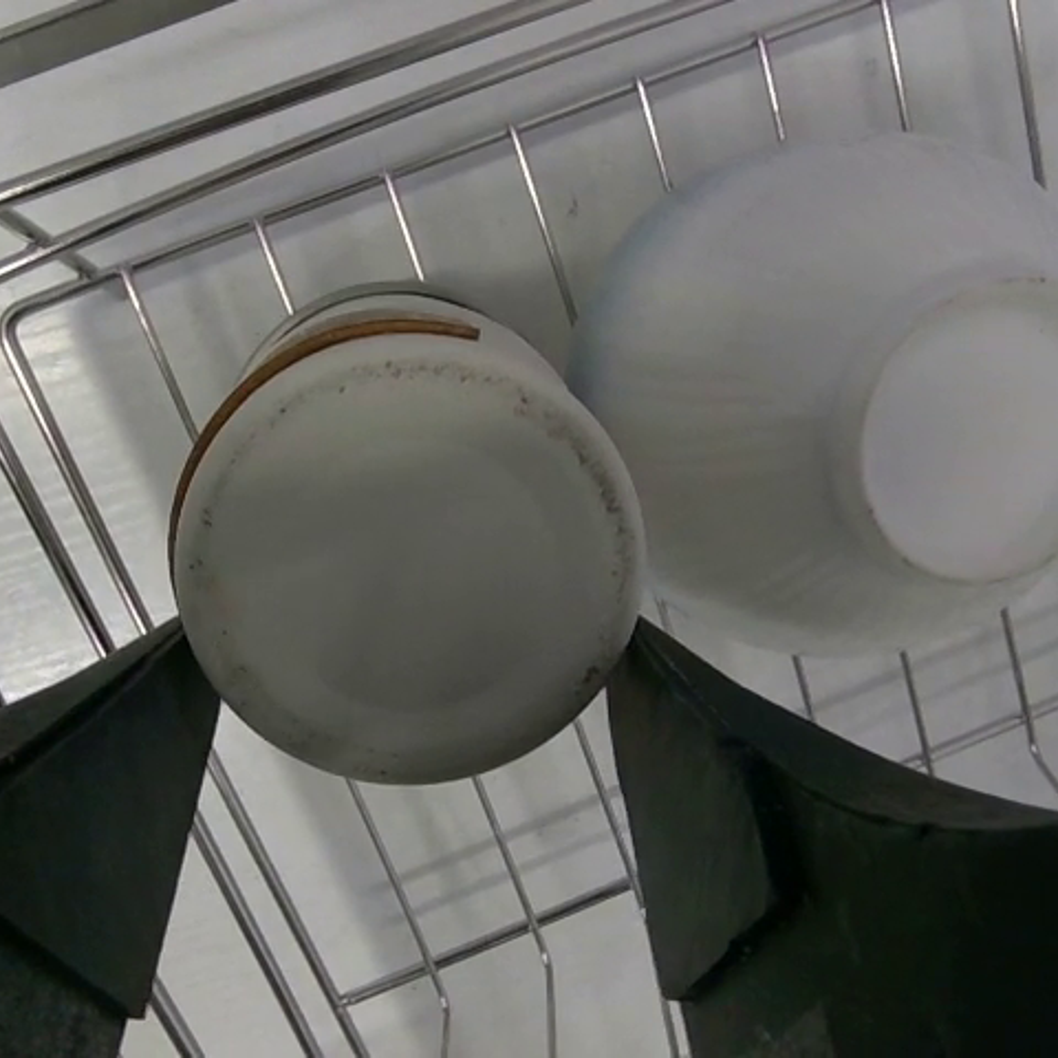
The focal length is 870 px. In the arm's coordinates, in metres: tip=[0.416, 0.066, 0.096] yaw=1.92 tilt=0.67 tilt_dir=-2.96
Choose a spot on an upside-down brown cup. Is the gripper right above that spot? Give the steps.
Upside-down brown cup: pixel (406, 583)
Spot straight below the gripper: (409, 632)
Gap right in the picture ≈ -0.003 m
Gap up in the picture ≈ 0.018 m
Picture right, in the arm's axes = (cos(yaw), sin(yaw)) = (cos(1.92), sin(1.92)) = (-0.342, 0.940)
Picture up, in the arm's axes = (-sin(yaw), cos(yaw)) = (-0.940, -0.342)
Move = gap right × picture right + gap up × picture up = -0.003 × (-0.342, 0.940) + 0.018 × (-0.940, -0.342) = (-0.016, -0.009) m
New position = tip + move = (0.416, 0.066) + (-0.016, -0.009) = (0.400, 0.057) m
Length of the move = √((-0.016)² + (-0.009)²) = 0.018 m
Lined up (within 0.02 m)? 0.018 < 0.02, so yes
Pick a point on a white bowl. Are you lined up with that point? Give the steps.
White bowl: pixel (876, 422)
Spot straight below the gripper: (409, 632)
Gap right in the picture ≈ 0.078 m
Gap up in the picture ≈ 0.036 m
Picture right, in the arm's axes = (cos(yaw), sin(yaw)) = (cos(1.92), sin(1.92)) = (-0.342, 0.940)
Picture up, in the arm's axes = (-sin(yaw), cos(yaw)) = (-0.940, -0.342)
Move = gap right × picture right + gap up × picture up = 0.078 × (-0.342, 0.940) + 0.036 × (-0.940, -0.342) = (-0.061, 0.061) m
New position = tip + move = (0.416, 0.066) + (-0.061, 0.061) = (0.355, 0.127) m
Length of the move = √((-0.061)² + 0.061²) = 0.086 m
Lined up (within 0.02 m)? 0.086 ≥ 0.02, so no
